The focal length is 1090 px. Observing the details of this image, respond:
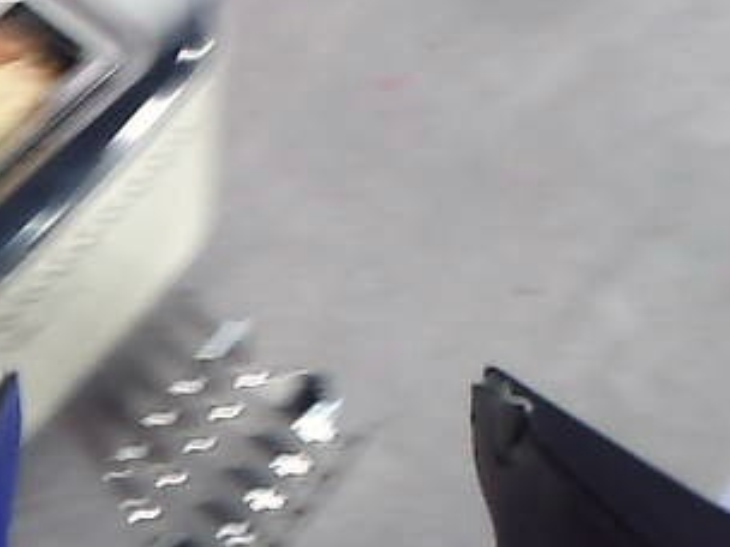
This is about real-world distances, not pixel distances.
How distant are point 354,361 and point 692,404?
160mm

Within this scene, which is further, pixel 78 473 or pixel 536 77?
pixel 536 77

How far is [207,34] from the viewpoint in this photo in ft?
1.238

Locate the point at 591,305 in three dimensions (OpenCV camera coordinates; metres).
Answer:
(0.110, 0.015, 0.553)

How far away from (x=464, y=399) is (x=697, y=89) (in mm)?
224

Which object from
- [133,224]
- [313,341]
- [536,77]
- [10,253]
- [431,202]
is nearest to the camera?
[10,253]

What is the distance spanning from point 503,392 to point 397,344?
404 millimetres

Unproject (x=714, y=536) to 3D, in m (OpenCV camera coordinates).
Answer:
(0.028, 0.021, 0.096)

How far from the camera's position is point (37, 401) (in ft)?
1.480

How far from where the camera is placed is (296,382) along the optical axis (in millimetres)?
518

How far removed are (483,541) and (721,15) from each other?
32.8cm

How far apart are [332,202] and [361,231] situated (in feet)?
0.069

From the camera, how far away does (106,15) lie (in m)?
0.372

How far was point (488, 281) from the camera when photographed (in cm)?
55.1

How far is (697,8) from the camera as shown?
63.1 centimetres

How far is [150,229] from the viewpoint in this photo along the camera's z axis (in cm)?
42.8

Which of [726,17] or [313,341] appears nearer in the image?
[313,341]

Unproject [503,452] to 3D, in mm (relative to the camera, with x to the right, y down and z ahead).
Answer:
(15, 19, 123)

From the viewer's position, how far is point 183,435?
502 mm

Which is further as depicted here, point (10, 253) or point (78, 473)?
point (78, 473)

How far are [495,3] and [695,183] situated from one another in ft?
0.476

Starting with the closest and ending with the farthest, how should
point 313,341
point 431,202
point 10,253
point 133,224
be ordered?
1. point 10,253
2. point 133,224
3. point 313,341
4. point 431,202

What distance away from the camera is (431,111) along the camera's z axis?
1.914 ft
